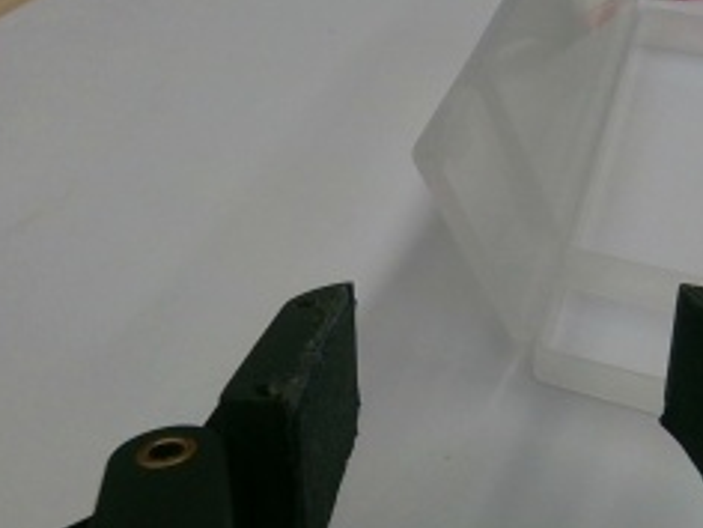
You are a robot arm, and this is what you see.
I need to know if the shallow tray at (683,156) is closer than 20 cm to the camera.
no

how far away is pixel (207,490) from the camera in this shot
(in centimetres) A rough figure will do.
7 cm

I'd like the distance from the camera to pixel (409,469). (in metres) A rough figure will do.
0.19 m

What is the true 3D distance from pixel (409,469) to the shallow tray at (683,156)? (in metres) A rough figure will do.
0.18 m

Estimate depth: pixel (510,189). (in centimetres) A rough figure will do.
18 cm

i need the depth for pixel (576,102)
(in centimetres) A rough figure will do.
24 cm

